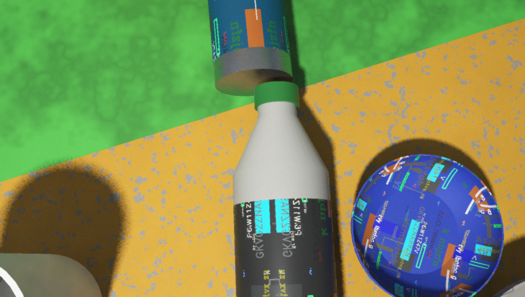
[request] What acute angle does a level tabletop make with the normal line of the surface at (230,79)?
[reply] about 0 deg
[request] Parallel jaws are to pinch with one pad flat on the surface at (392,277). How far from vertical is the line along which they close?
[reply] about 40 deg
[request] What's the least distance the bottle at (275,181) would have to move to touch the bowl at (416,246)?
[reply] about 0.5 inches
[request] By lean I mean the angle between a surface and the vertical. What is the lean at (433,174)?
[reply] about 45 deg
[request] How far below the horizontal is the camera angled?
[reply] about 78 deg
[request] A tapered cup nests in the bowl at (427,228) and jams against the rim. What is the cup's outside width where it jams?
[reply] about 3.7 inches
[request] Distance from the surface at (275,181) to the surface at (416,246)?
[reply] about 4.6 inches
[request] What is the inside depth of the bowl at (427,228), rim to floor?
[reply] about 1.0 inches
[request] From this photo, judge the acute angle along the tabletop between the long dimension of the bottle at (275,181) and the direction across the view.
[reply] about 88 deg
